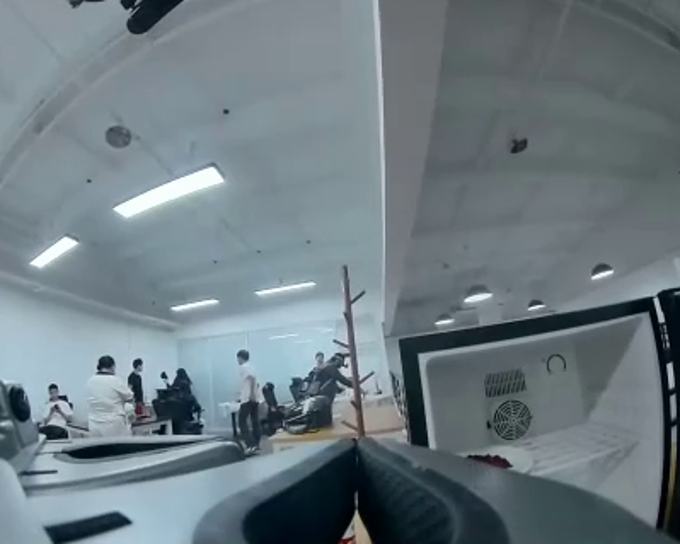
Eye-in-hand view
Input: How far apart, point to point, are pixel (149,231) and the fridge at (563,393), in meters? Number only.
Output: 4.60
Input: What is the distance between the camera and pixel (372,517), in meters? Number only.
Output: 0.07
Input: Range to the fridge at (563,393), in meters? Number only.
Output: 0.37
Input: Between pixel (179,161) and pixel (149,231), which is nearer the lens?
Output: pixel (179,161)
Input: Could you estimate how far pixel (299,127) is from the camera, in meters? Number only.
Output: 2.44
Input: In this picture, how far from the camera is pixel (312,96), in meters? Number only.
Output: 2.14
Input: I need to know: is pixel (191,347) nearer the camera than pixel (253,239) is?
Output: nope
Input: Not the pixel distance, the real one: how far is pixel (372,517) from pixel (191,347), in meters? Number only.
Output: 5.92
